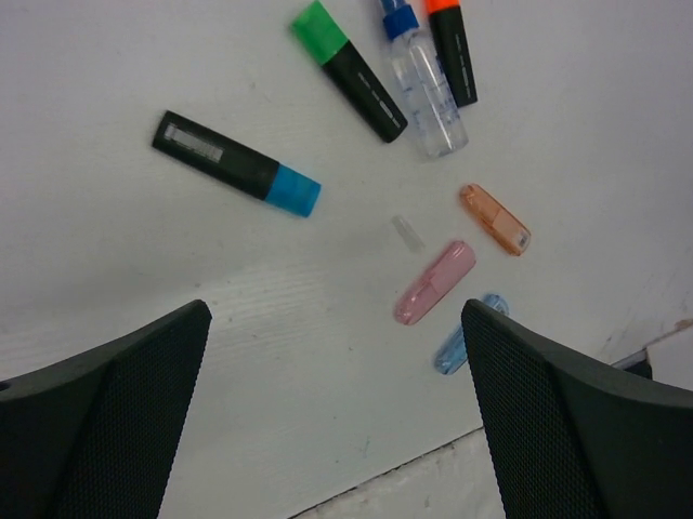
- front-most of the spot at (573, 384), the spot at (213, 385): the spot at (573, 384)
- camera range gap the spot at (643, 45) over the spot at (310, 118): 157 mm
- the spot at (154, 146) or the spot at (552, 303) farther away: the spot at (552, 303)
